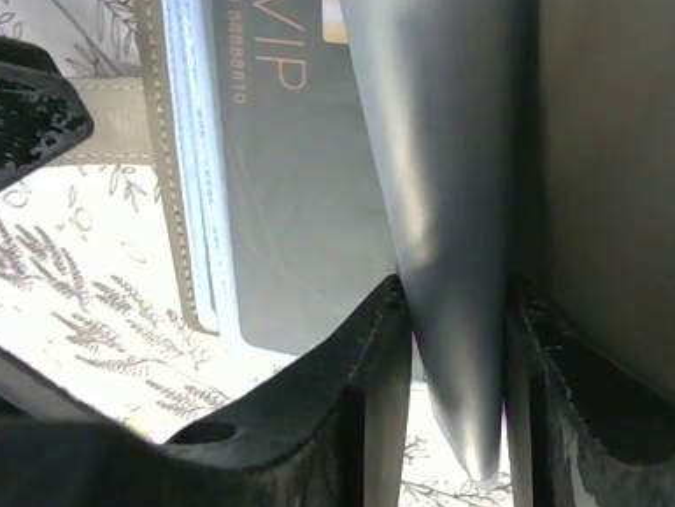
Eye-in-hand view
[INFO] distance from camera to pixel 156,385: 222 millimetres
[INFO] pixel 348,272 vs pixel 589,234 farther: pixel 348,272
[INFO] d(pixel 156,385, pixel 589,234): 152 millimetres
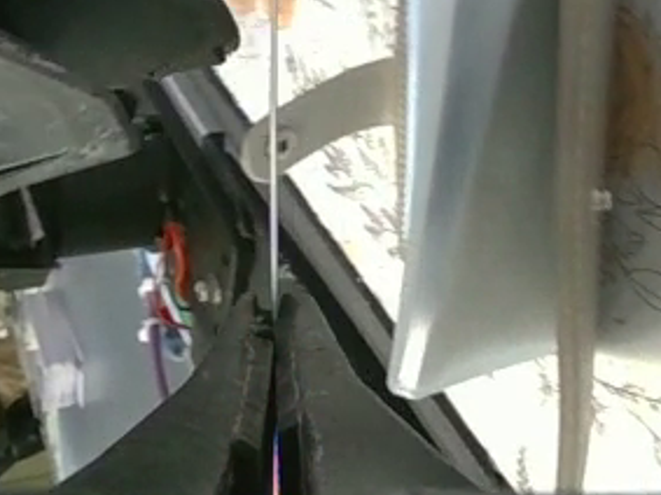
[INFO] distance from camera to pixel 634,26: 216 millimetres
[INFO] pixel 645,113 vs pixel 131,220 farther: pixel 131,220
[INFO] d(pixel 428,3, pixel 131,220): 305 millimetres
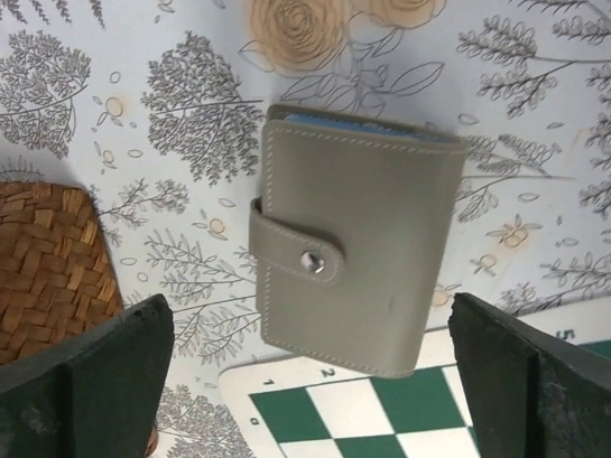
[INFO] distance from camera to pixel 355,398: 245 millimetres
[INFO] pixel 218,315 vs pixel 359,65 farther: pixel 218,315
[INFO] d(pixel 355,398, pixel 218,315): 84 millimetres
